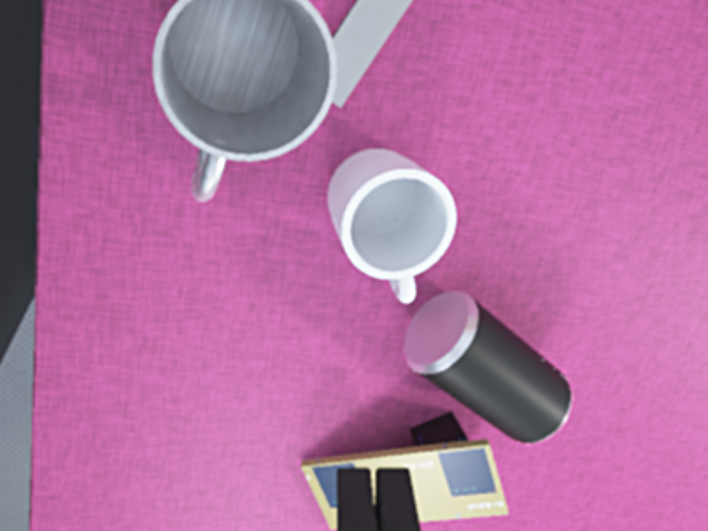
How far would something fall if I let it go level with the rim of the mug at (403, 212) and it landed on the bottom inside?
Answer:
~51 millimetres
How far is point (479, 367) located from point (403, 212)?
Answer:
~115 millimetres
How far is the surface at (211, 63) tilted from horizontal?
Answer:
~0 degrees
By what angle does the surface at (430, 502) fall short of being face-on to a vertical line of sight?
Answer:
~20 degrees
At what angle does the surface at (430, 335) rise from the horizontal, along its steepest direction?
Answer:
~90 degrees
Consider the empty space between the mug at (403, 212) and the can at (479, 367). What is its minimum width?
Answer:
~36 millimetres
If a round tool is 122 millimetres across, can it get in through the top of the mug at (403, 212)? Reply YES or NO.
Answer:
NO
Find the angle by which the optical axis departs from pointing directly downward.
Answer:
~30 degrees
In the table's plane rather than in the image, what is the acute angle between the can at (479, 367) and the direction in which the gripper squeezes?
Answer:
~43 degrees
